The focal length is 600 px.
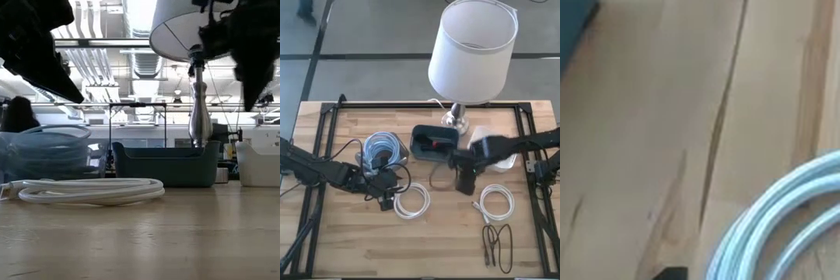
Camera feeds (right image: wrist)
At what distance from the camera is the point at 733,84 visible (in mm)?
286

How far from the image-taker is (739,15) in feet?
1.01

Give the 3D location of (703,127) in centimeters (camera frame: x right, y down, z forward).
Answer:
(0.2, -0.5, 27.5)

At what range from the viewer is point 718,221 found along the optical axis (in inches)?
9.79

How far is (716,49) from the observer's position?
29.9cm

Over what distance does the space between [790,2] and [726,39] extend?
0.128 feet

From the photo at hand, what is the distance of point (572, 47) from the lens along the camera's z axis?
12.11 inches

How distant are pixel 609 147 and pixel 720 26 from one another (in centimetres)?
8.4

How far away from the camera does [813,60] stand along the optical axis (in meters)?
0.29

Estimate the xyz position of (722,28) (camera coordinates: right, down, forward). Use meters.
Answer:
(0.011, -0.055, 0.306)

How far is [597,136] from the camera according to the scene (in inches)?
11.08

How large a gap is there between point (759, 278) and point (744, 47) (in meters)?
0.12

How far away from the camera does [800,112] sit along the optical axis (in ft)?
0.89

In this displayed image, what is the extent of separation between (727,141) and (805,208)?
0.157 feet

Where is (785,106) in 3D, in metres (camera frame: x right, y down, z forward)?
(0.039, -0.015, 0.275)

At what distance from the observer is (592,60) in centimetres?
30.7
